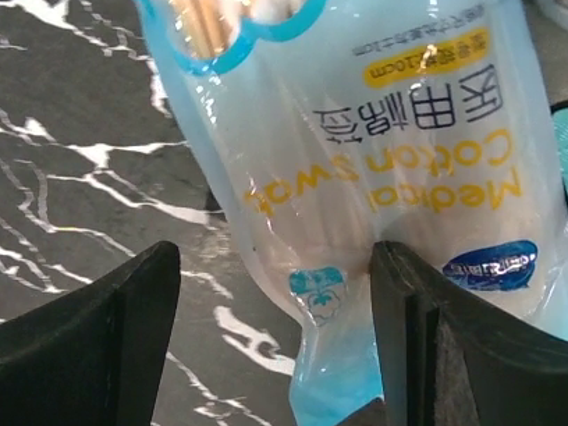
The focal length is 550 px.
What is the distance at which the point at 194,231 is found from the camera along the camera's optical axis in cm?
16.6

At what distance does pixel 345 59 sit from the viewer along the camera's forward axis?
100mm

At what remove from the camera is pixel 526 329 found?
8.3 centimetres

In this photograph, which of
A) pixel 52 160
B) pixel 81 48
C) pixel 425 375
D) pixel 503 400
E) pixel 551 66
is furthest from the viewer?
pixel 52 160

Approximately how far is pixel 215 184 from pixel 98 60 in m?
0.049

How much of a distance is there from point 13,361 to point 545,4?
4.63 inches

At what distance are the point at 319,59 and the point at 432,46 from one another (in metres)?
0.021

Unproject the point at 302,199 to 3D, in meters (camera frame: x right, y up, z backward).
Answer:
(0.004, 0.003, -0.125)

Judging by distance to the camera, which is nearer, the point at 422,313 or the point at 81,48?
the point at 422,313

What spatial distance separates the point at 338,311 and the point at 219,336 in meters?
0.055

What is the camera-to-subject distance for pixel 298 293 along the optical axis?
5.63 inches

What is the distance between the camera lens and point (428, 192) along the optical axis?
111 millimetres

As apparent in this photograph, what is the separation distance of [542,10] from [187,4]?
2.95 inches

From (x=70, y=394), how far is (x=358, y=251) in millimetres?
71

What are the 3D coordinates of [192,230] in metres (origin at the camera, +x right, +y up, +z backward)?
(-0.027, -0.005, -0.166)

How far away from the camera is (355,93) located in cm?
10.3

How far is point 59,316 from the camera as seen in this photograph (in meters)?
0.093

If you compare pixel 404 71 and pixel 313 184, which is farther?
pixel 313 184

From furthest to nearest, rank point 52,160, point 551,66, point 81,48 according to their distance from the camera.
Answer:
point 52,160 > point 81,48 > point 551,66

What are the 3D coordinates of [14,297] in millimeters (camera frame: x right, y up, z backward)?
(-97, -30, -201)

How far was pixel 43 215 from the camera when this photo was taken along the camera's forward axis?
17.9 centimetres

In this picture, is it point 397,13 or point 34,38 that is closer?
point 397,13

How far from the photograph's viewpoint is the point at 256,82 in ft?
0.364
